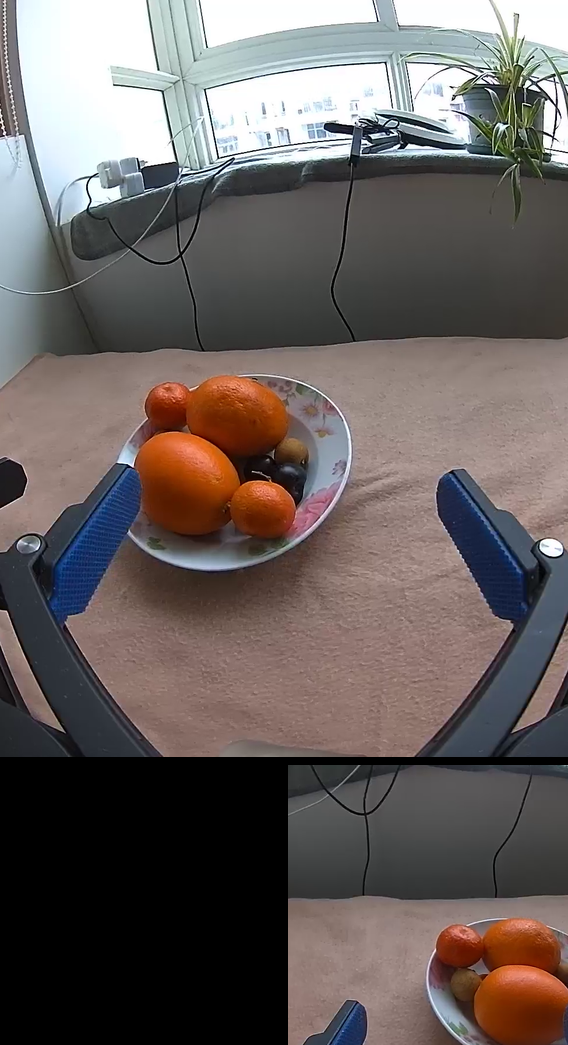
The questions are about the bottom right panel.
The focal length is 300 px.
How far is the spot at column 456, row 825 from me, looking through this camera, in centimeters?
49 cm

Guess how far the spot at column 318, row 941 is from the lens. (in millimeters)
322 mm

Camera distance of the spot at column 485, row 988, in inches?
8 in

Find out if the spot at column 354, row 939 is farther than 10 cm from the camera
Yep

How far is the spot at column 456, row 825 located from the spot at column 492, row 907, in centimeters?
17 cm

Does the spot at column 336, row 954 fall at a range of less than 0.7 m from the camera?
Yep

